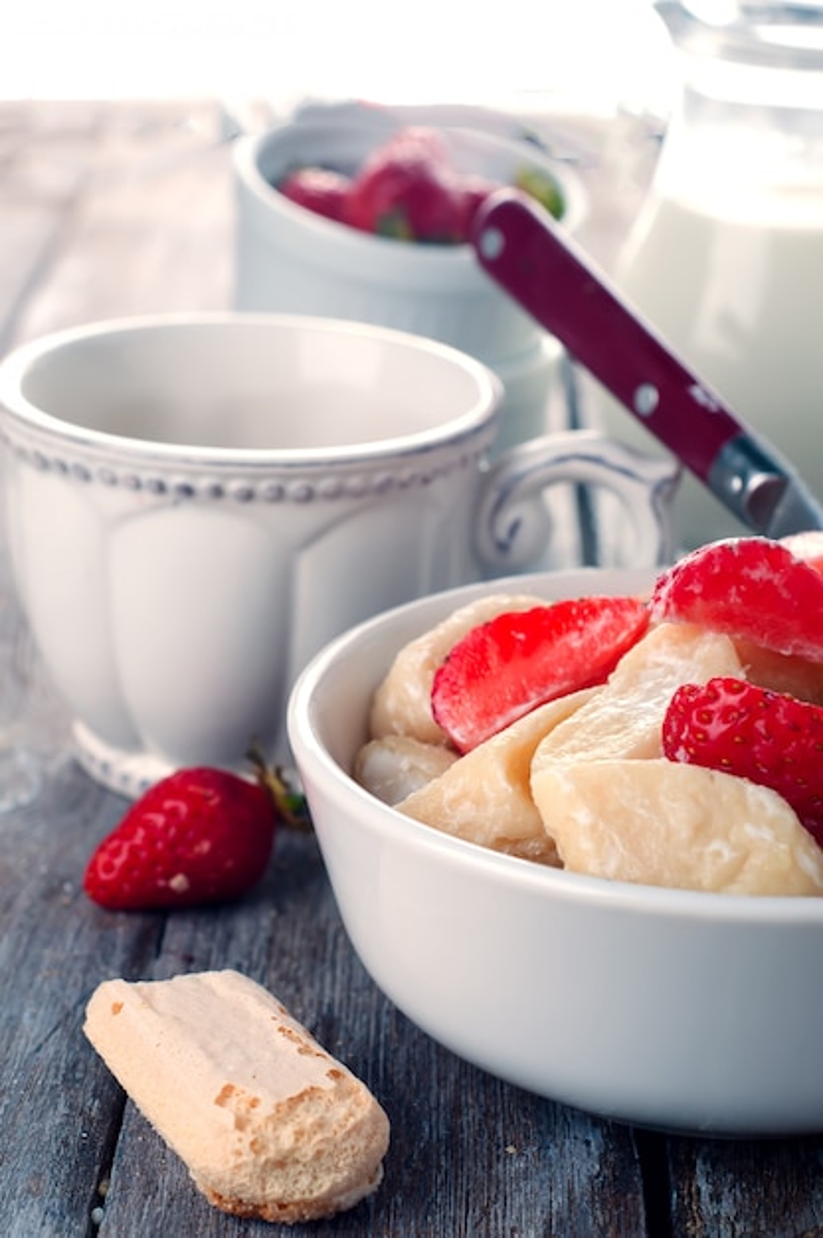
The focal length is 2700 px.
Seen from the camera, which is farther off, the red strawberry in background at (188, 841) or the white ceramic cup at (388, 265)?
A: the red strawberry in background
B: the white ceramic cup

B

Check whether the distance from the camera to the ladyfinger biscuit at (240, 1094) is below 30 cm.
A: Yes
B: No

B

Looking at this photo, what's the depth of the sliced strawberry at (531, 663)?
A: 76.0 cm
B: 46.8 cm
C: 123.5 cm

B

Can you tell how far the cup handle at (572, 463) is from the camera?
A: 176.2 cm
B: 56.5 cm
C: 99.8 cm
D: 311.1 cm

B

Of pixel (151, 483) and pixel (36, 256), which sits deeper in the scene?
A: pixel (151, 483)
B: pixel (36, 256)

B

